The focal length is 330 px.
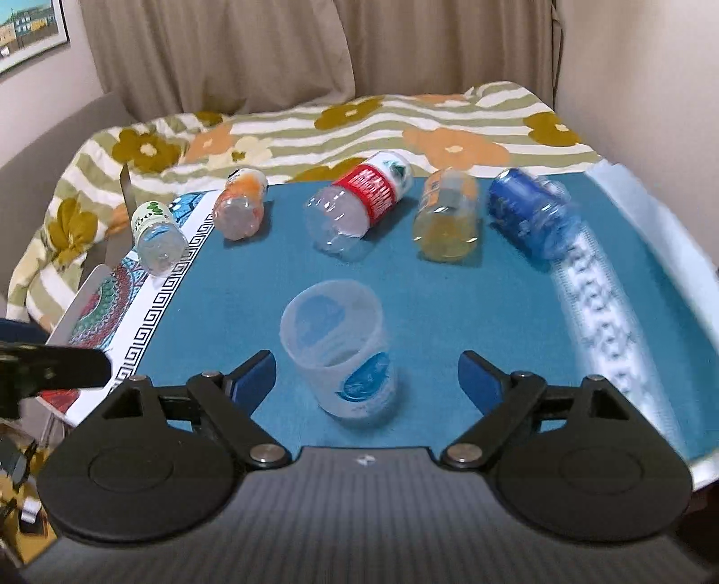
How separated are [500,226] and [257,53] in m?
1.41

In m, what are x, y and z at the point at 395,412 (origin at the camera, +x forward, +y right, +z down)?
(0.215, 0.021, 0.091)

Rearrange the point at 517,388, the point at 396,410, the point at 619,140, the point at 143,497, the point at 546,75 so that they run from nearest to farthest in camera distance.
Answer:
the point at 143,497
the point at 517,388
the point at 396,410
the point at 619,140
the point at 546,75

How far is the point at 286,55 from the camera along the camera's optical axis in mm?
1183

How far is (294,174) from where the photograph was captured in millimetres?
873

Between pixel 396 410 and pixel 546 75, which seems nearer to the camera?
pixel 396 410

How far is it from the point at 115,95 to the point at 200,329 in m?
1.75

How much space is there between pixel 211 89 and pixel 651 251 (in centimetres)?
176.0

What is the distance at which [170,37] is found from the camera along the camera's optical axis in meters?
1.06

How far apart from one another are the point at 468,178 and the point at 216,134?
124.0 cm

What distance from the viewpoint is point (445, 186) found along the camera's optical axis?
29.4 centimetres

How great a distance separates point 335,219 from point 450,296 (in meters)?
0.13

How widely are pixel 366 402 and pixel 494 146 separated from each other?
0.85m

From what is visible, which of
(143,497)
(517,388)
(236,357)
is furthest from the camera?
(236,357)

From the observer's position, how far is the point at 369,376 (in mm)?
180

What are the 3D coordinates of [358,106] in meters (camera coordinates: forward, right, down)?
(1.140, -0.021, -0.643)

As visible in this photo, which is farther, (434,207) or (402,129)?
(402,129)

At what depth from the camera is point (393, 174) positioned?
33.6 cm

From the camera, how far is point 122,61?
1089mm

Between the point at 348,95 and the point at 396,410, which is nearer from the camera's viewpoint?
the point at 396,410

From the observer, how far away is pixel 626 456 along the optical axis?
43 millimetres

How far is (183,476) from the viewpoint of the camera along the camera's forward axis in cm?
4.5

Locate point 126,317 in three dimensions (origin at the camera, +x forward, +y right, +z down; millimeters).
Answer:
(309, -269, 45)
